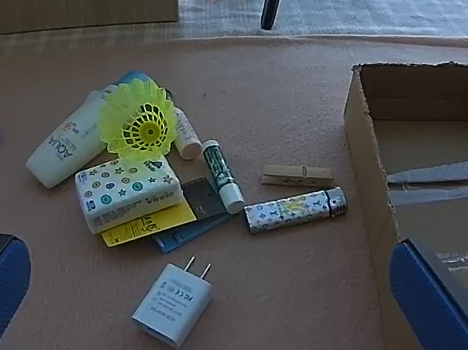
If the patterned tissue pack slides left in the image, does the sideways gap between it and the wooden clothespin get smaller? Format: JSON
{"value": "no"}

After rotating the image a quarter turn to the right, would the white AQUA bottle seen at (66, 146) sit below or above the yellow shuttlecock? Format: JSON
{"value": "above"}

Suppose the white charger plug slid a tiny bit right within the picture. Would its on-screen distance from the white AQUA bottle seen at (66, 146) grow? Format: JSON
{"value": "yes"}

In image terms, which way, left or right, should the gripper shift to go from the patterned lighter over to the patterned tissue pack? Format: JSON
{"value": "left"}

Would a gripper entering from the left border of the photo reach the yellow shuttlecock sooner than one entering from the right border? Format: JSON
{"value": "yes"}

